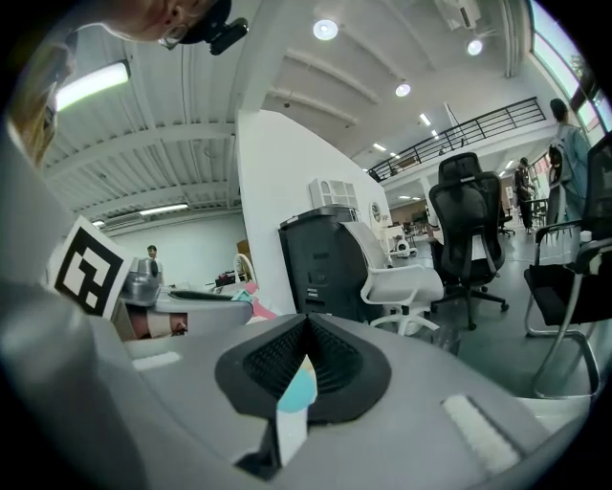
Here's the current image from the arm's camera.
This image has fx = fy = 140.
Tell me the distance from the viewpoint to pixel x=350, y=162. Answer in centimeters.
It's about 319.9 centimeters away.
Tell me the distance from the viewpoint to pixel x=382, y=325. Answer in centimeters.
It's about 99.1 centimeters away.
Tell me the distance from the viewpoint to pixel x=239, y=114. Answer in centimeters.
It's about 114.1 centimeters away.
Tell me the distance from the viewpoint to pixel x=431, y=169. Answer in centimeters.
It's about 340.9 centimeters away.
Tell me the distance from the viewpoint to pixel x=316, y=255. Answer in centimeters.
It's about 101.3 centimeters away.
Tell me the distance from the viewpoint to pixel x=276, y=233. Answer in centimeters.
It's about 124.3 centimeters away.
